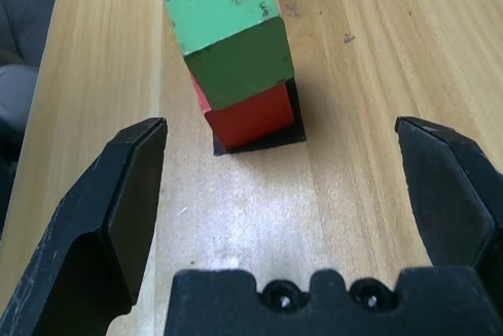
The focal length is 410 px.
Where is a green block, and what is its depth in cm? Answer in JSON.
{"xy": [227, 23], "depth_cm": 15.4}
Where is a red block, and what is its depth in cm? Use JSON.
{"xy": [263, 113], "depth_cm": 19.7}
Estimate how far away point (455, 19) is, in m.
0.225
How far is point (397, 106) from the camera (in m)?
0.205
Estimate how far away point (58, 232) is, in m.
0.078
